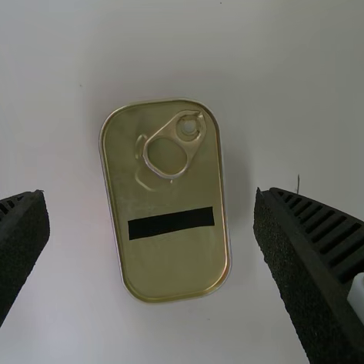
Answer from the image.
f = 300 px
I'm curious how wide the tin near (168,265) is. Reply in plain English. The tin near (168,265) is approximately 2.2 inches in width.
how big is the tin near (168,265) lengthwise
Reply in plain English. At its longest, the tin near (168,265) measures roughly 3.9 inches.
